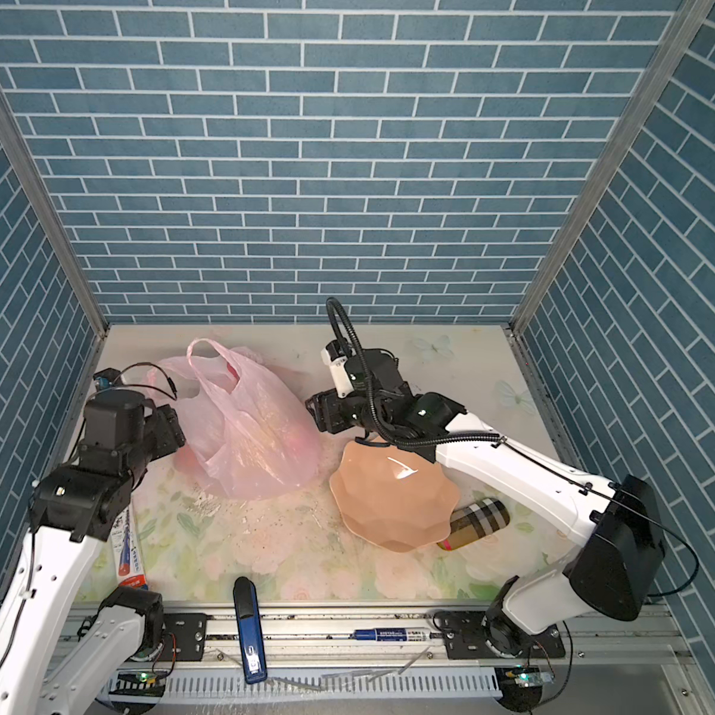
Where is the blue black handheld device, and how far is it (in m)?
(245, 600), 0.774 m
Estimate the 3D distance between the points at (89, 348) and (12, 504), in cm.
47.8
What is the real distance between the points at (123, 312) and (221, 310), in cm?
28.2
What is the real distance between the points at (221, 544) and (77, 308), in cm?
73.1
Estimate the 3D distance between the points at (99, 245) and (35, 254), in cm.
14.8
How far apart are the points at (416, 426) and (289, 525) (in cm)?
43.0
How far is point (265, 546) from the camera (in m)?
0.854
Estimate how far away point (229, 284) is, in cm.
117.0
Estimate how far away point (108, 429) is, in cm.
49.7
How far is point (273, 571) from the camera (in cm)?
82.7
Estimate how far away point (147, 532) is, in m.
0.868
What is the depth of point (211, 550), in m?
0.850
